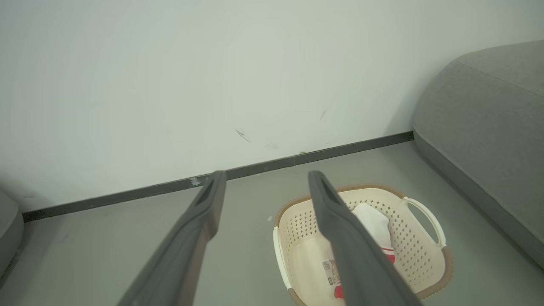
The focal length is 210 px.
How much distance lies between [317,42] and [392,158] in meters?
0.483

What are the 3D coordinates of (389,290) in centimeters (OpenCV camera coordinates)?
(3.0, 3.6, 5.1)

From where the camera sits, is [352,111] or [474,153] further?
[352,111]

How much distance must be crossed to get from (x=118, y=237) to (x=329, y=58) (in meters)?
0.786

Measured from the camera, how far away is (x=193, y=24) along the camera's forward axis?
1.414 feet

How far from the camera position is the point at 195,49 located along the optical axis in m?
0.464

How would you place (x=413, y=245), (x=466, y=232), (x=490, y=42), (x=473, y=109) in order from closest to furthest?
(x=413, y=245), (x=473, y=109), (x=466, y=232), (x=490, y=42)

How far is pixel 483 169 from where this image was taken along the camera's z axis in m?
0.457

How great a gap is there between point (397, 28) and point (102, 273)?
38.64 inches

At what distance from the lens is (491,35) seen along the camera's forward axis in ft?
1.779

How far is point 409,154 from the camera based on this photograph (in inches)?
28.66

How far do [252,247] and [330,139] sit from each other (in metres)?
0.421

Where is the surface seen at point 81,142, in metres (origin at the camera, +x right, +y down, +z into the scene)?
(-0.524, -0.017, 0.556)

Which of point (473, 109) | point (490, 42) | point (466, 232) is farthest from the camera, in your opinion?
point (490, 42)

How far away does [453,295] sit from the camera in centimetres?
41.6

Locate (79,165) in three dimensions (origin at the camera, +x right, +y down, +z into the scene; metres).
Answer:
(-0.574, 0.051, 0.603)

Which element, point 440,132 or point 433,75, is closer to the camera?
point 440,132

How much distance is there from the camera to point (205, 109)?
0.563 metres

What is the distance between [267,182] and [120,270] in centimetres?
47.1

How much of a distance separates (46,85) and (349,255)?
2.256 ft

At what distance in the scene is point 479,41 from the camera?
55.2cm

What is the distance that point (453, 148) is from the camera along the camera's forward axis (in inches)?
20.60

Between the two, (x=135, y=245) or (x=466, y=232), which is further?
(x=135, y=245)
